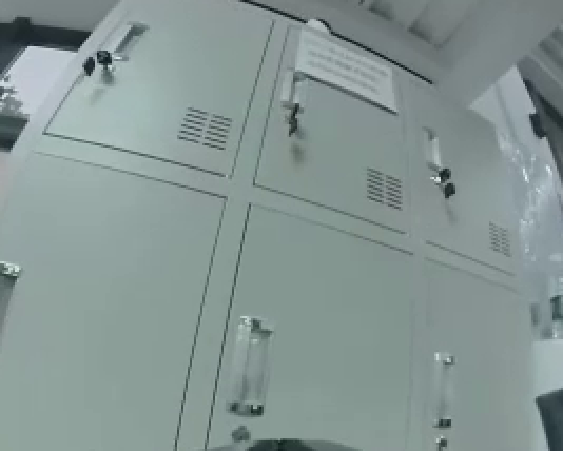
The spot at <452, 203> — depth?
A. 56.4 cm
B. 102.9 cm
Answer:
A
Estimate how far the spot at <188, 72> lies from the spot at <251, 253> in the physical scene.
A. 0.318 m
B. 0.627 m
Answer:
A
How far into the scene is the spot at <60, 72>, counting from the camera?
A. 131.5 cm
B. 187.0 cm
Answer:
A
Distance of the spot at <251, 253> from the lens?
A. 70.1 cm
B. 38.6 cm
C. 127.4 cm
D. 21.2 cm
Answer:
B
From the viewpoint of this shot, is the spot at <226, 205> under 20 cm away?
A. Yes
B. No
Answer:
B
